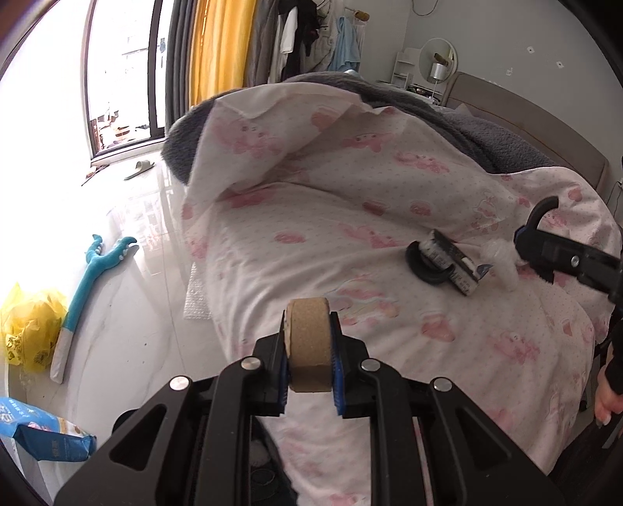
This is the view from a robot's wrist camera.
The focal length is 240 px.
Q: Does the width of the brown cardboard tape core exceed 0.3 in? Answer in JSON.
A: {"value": true}
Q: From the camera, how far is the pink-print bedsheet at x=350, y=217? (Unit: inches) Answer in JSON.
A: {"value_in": 11.1}
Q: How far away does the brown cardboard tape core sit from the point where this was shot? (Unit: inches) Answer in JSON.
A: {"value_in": 3.5}
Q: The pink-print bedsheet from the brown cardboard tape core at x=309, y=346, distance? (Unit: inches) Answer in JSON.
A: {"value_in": 8.4}
